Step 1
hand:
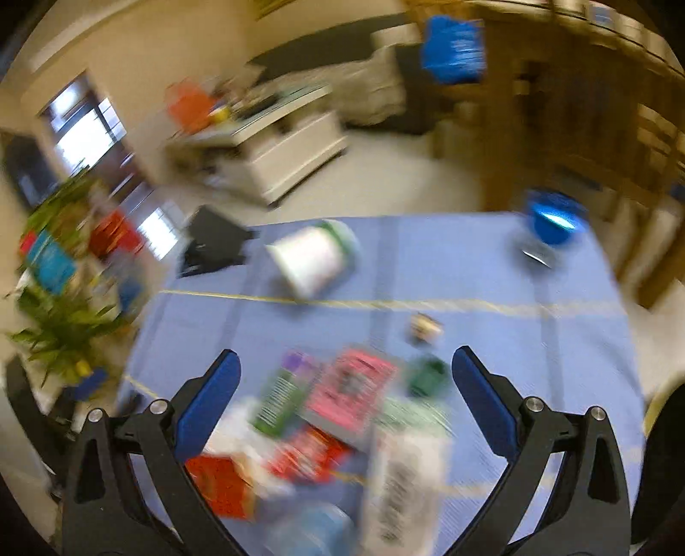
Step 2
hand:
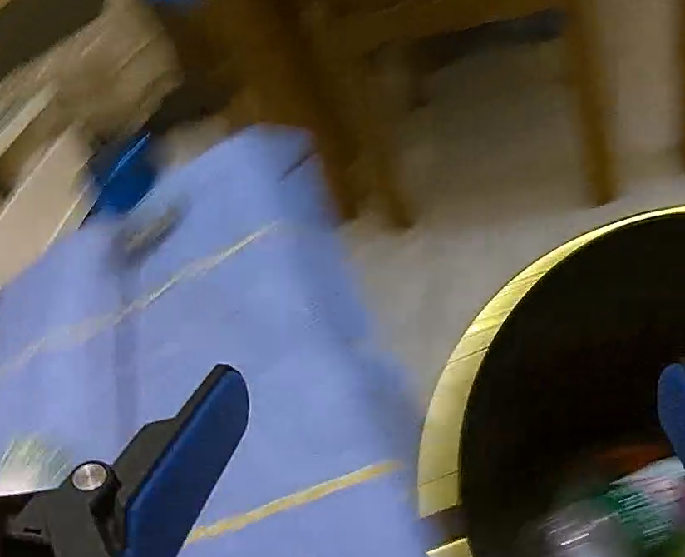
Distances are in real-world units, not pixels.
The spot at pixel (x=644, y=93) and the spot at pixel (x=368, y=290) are 718 millimeters apart.
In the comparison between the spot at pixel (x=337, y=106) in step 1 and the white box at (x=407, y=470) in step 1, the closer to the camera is the white box at (x=407, y=470) in step 1.
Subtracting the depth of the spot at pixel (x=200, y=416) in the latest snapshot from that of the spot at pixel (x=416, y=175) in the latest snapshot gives 918 millimeters.
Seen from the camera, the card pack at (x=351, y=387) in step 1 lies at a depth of 186 millimeters.
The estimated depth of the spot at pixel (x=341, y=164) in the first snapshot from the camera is 1350 millimeters.
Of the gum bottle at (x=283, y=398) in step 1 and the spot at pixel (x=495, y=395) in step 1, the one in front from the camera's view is the spot at pixel (x=495, y=395) in step 1.
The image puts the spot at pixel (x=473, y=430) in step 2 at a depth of 203 millimeters.
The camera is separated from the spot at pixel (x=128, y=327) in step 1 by 1009 millimeters.
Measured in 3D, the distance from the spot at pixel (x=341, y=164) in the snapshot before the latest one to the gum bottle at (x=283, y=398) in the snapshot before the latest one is 1353 millimeters.
